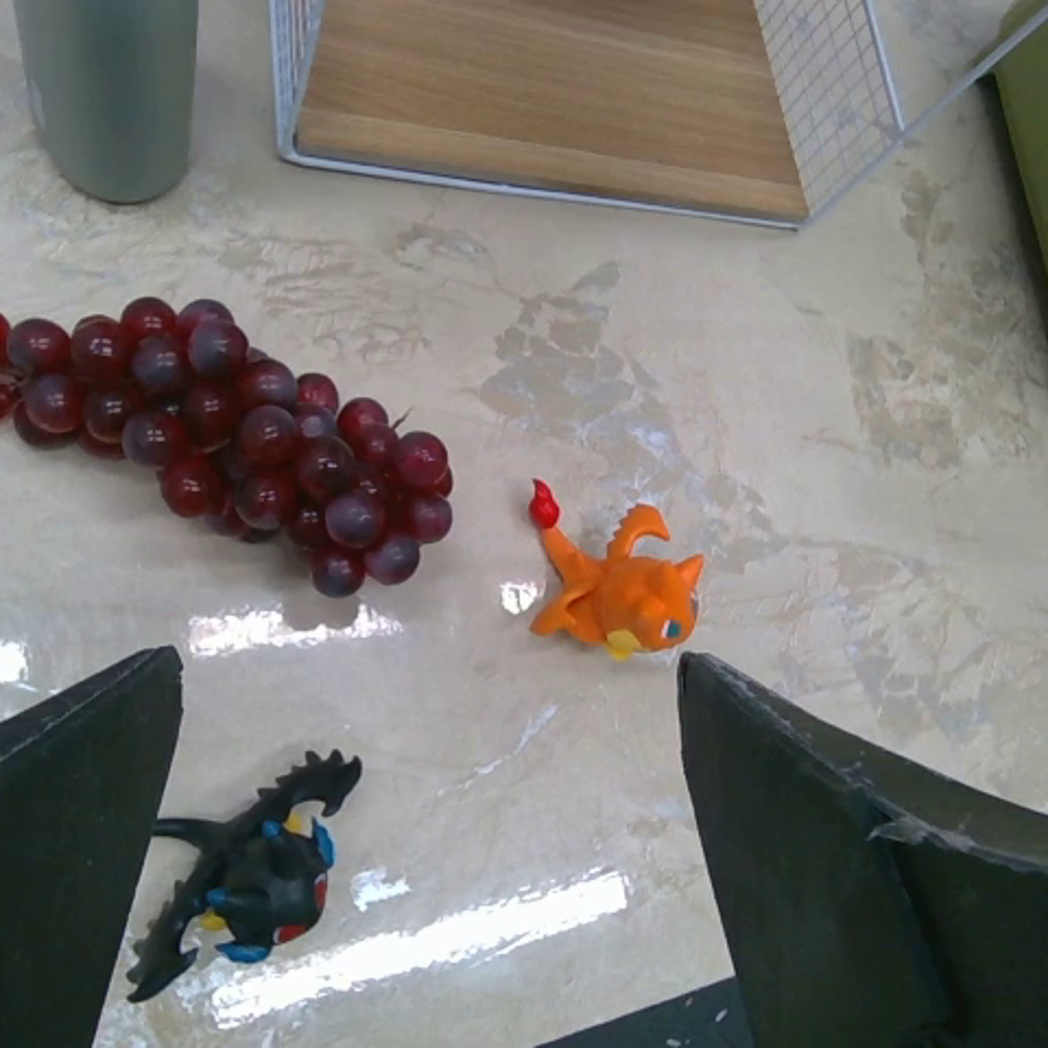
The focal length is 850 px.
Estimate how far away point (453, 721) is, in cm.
34.4
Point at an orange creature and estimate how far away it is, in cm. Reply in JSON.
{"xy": [625, 601], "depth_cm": 33.0}
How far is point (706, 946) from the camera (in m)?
0.355
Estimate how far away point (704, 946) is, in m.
0.355
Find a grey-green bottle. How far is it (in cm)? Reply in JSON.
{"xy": [112, 64], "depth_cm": 28.5}
